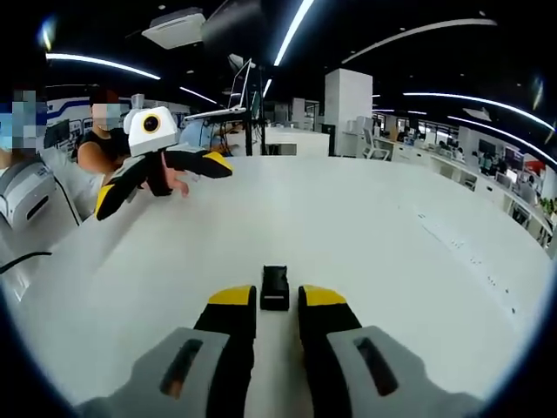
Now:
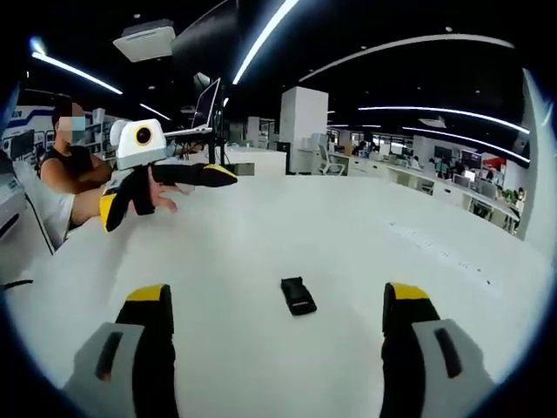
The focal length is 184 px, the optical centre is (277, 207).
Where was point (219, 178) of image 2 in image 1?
moved
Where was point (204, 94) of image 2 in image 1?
[238, 76]
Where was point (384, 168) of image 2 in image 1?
[428, 157]
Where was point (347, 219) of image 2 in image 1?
[371, 208]
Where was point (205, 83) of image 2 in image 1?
[239, 65]
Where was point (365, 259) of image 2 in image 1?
[376, 258]
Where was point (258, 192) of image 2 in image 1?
[285, 173]
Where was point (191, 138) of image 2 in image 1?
[225, 118]
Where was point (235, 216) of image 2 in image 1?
[251, 196]
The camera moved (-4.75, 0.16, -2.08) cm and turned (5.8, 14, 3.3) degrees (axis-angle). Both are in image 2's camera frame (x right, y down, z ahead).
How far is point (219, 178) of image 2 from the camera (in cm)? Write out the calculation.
Same point in image 1: it moved, so can't triangulate
Estimated depth ≈ 21.9 cm
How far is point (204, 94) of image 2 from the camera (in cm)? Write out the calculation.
Same point in image 1: (238, 76)
Lens distortion: too large to triangulate
Estimated depth ≈ 79.8 cm
